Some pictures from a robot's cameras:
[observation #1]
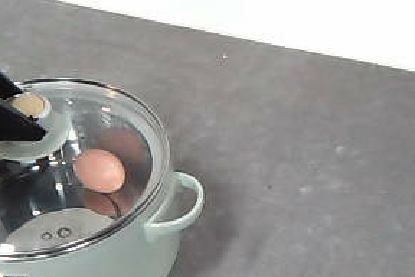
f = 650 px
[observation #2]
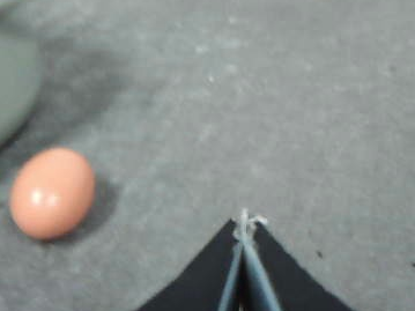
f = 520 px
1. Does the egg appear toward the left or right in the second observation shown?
left
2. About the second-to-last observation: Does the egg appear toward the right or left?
left
